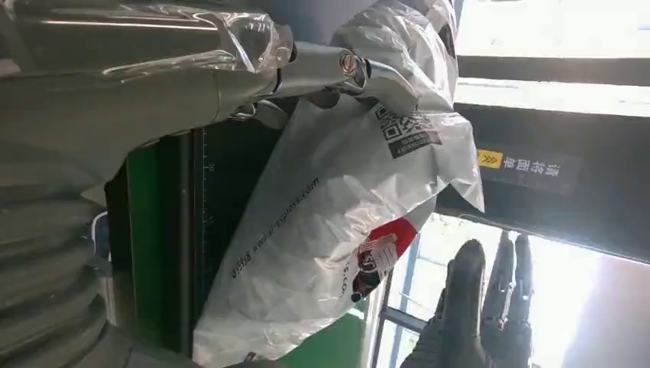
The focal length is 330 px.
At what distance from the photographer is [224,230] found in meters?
0.298

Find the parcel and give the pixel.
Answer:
(329, 215)

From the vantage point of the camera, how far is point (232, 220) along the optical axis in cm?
30.5
